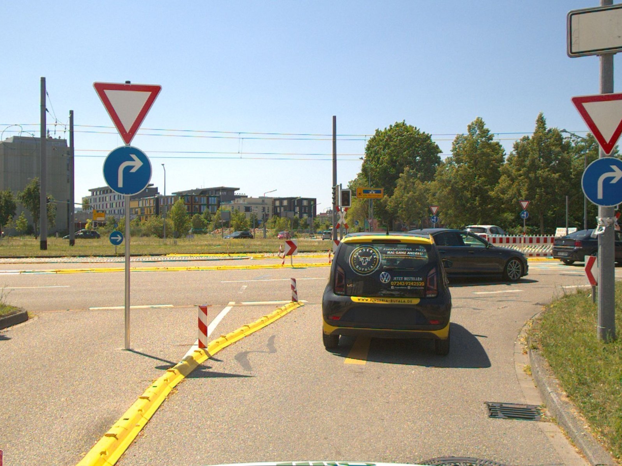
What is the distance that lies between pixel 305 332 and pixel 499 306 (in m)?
5.21

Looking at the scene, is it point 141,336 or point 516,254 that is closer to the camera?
point 141,336

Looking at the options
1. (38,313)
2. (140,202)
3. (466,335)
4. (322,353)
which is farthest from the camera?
(38,313)

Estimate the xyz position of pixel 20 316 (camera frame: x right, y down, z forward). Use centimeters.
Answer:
(-462, 126, 984)

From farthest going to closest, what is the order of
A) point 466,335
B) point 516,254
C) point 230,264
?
point 516,254
point 230,264
point 466,335

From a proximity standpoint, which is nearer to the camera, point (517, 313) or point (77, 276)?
point (517, 313)

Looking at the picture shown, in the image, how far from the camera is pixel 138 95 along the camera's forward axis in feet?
26.8

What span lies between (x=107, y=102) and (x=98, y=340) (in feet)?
9.92

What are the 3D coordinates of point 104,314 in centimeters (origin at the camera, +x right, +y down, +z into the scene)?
(-362, 137, 1091)

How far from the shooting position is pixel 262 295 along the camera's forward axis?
14.2 m

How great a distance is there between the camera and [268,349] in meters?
8.02

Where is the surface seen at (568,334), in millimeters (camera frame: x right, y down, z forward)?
(3185, 1199, 7888)

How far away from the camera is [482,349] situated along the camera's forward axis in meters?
8.38

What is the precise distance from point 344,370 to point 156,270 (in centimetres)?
1439

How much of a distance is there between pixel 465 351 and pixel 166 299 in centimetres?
708

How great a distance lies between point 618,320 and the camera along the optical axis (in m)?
9.46

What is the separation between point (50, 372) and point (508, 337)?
6.23 m

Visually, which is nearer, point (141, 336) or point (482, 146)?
point (141, 336)

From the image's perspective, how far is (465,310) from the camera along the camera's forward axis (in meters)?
12.1

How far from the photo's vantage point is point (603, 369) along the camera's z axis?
20.8 feet

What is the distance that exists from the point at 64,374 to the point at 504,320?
7317 millimetres

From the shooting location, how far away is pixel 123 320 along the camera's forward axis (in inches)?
405

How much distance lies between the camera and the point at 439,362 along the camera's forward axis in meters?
7.60
